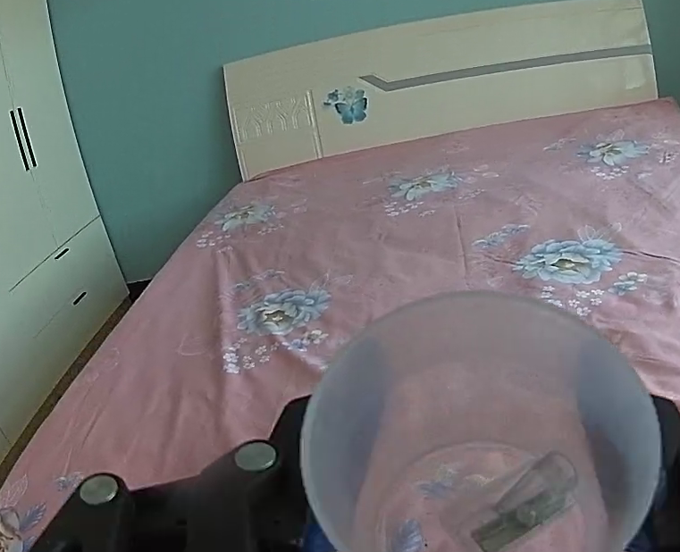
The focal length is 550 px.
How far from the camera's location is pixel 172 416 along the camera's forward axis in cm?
93.8

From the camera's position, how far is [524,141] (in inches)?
72.29

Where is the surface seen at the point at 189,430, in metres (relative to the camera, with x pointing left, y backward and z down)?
(0.266, -0.889, 0.262)

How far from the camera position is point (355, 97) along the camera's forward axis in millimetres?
2149

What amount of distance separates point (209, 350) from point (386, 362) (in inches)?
42.44

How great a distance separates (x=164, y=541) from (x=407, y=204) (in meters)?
1.550

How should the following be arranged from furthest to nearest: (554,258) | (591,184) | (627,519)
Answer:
(591,184)
(554,258)
(627,519)

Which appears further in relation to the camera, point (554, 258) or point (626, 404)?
point (554, 258)

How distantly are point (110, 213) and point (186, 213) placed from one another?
46.5 centimetres

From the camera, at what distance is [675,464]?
0.069m

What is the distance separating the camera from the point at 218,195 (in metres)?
2.530

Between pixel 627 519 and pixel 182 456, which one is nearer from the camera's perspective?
pixel 627 519

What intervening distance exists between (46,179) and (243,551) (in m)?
2.640

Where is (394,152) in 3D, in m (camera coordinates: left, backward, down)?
(-0.206, -2.090, -0.480)

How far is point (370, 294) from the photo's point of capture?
1.166 metres

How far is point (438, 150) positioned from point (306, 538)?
199.3cm

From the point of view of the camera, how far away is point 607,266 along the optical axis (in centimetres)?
99.1

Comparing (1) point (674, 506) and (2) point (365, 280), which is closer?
(1) point (674, 506)

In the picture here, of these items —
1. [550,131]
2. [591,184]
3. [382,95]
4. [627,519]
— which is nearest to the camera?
[627,519]

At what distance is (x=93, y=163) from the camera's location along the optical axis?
8.436 feet

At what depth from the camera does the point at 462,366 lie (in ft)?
0.289

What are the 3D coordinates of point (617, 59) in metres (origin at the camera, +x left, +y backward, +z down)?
(-1.101, -1.895, -0.887)

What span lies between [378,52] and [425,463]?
86.01 inches
